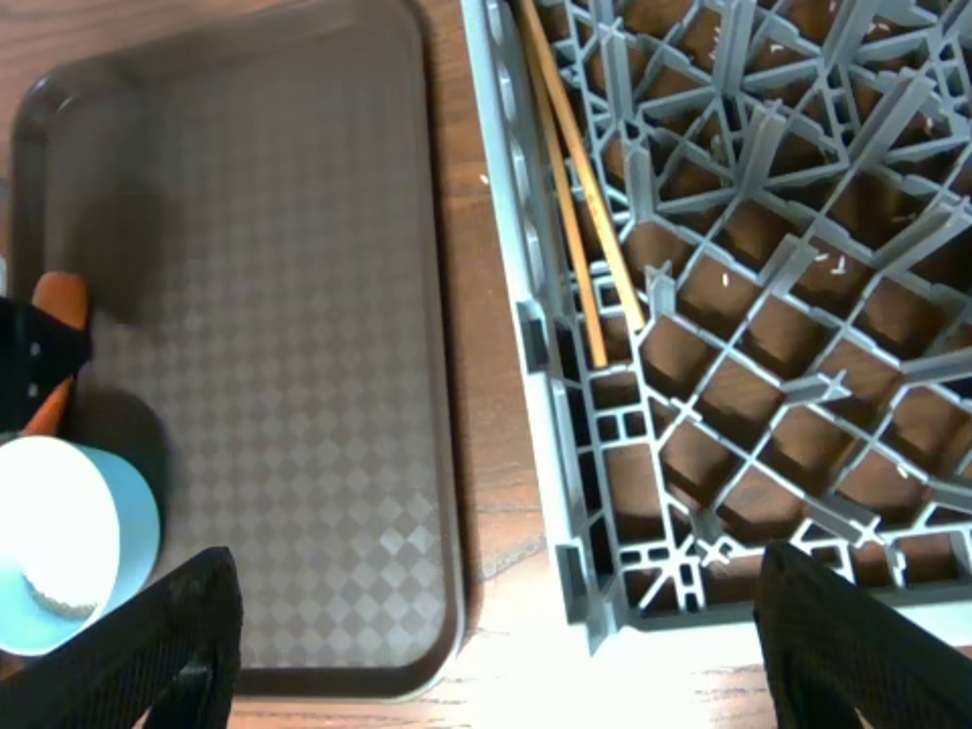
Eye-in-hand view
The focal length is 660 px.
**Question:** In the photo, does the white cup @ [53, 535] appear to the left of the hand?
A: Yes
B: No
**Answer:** A

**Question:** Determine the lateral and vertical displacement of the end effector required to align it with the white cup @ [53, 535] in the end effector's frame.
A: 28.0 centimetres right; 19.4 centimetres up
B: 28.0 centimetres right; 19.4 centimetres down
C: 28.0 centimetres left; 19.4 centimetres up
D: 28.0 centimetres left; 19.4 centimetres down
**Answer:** D

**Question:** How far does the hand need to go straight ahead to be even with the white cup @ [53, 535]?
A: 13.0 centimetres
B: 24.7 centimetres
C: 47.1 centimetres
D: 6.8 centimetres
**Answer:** B

